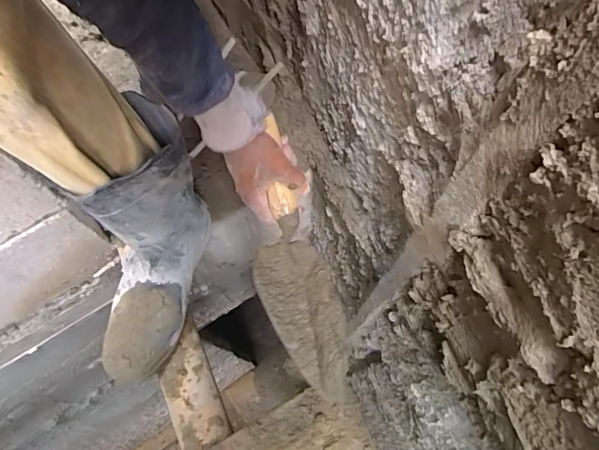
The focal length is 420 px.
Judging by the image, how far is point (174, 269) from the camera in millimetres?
530

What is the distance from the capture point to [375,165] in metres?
0.569

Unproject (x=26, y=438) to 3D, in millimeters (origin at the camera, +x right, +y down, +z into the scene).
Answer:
(-785, 612, 1198)

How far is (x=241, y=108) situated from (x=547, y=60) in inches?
10.60

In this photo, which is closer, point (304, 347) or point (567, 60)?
point (567, 60)

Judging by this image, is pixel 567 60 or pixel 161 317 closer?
pixel 567 60

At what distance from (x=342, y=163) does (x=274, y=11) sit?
0.253 m

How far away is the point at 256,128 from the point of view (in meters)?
0.426

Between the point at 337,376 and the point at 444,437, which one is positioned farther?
the point at 444,437

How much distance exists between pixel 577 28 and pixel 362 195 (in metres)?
0.466

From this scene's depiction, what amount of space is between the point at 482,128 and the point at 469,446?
62.0 cm

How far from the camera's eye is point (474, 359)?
1.647ft

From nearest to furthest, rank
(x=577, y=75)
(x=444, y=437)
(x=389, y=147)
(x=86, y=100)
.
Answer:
(x=577, y=75)
(x=86, y=100)
(x=389, y=147)
(x=444, y=437)

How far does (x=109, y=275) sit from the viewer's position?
688 mm

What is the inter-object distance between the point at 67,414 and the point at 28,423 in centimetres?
16.8

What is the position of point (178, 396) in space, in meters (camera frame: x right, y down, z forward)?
(-0.158, 0.223, 0.542)

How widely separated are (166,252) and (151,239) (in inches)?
1.38

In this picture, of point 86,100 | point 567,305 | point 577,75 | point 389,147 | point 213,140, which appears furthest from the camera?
point 389,147

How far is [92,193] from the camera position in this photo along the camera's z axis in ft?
1.273

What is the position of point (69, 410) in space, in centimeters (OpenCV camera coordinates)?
(-68.3, 54.9, 123.7)

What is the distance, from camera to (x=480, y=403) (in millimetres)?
538

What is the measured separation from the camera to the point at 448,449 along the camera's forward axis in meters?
0.830

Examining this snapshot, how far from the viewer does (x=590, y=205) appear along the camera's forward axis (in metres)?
0.243
